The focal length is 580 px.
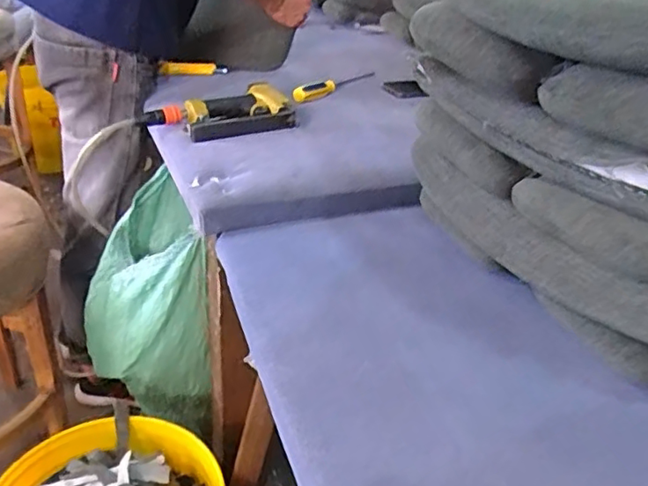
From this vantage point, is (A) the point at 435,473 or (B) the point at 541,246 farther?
(B) the point at 541,246

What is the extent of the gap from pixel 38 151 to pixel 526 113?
8.431ft

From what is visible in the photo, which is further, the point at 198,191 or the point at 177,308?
the point at 177,308

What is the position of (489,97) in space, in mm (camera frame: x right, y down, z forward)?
(157, -137, 547)

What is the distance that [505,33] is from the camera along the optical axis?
0.471m

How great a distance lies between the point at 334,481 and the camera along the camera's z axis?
449 mm

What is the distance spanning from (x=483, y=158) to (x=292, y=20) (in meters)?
0.748

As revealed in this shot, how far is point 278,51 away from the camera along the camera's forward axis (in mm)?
1275

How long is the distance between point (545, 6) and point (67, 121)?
0.884 metres

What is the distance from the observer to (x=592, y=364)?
0.565 meters

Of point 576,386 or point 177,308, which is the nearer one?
point 576,386

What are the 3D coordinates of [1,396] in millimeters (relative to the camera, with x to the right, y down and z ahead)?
(-796, 379, 1429)

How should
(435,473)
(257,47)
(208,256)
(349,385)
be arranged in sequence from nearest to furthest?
(435,473) < (349,385) < (208,256) < (257,47)

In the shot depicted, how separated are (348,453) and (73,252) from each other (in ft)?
3.407

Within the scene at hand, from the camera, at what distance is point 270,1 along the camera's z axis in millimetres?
1135

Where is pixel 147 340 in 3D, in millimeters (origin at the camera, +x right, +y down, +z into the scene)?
(-285, 157, 936)

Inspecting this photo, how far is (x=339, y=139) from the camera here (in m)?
0.907

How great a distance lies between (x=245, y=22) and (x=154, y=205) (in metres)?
0.422

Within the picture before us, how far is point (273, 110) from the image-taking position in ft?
3.141

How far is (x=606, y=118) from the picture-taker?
0.432 meters

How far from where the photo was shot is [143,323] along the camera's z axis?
930mm

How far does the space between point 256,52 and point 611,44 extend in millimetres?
974

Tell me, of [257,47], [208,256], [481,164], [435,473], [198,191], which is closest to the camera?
[435,473]
